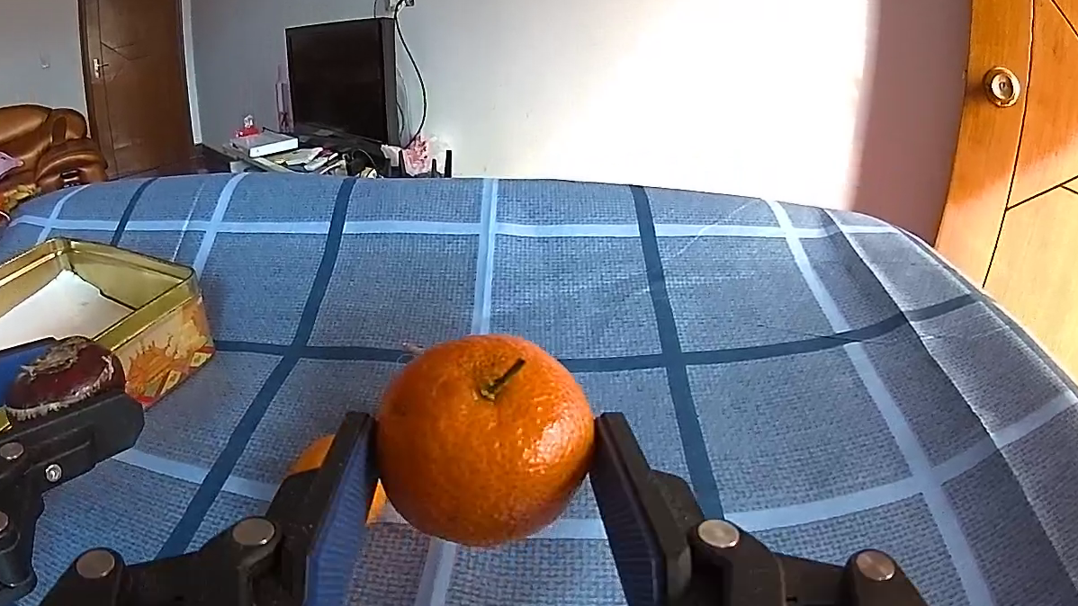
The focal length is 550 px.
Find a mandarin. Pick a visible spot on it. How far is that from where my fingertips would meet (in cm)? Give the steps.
Where the fingertips would meet: at (485, 434), depth ≈ 12.9 cm
Mandarin: at (486, 428), depth ≈ 10.0 cm
Ahead = object depth - fingertip depth = 10.0 - 12.9 = -2.9 cm
Right of the fingertips ≈ 0.0 cm
Down from the fingertips ≈ -1.0 cm
Distance = sqrt(ahead^2 + right^2 + down^2) = sqrt((-2.9)^2 + 0.0^2 + (-1.0)^2) = 3.1 cm
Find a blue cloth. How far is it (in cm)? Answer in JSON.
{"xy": [836, 396], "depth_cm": 22.7}
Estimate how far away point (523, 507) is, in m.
0.097
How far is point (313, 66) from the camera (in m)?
2.001
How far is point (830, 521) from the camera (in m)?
0.174
